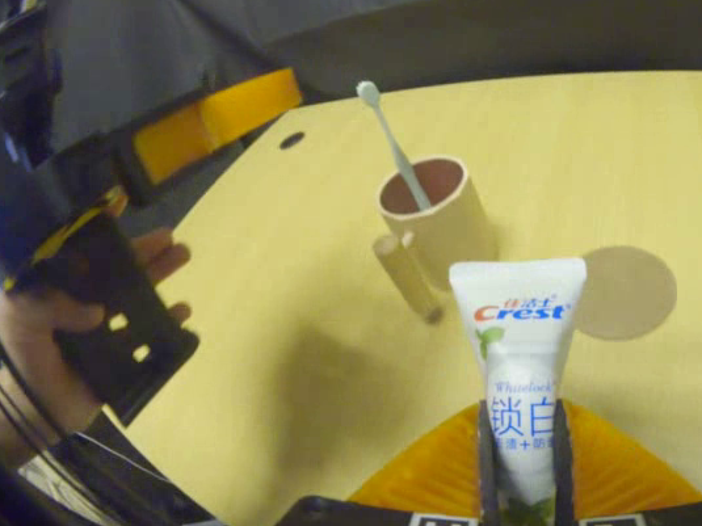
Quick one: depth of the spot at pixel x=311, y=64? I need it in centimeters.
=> Roughly 80.9 centimeters
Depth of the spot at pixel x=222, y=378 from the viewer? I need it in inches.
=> Roughly 17.6 inches
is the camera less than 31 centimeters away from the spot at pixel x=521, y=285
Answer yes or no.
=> Yes
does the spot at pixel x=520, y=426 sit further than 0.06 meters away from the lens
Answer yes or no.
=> Yes
